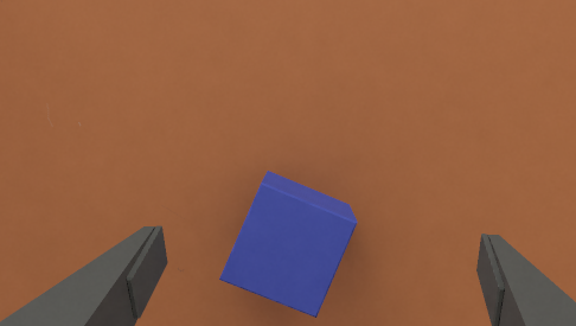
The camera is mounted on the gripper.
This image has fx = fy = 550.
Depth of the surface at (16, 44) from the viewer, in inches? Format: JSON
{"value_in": 7.7}
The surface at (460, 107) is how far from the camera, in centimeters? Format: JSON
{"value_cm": 19.3}
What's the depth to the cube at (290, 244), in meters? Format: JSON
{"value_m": 0.168}
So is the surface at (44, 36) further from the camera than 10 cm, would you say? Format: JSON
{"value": true}
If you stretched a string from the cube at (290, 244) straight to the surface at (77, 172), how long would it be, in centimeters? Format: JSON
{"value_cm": 8.1}
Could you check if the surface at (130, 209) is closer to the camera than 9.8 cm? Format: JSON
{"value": false}
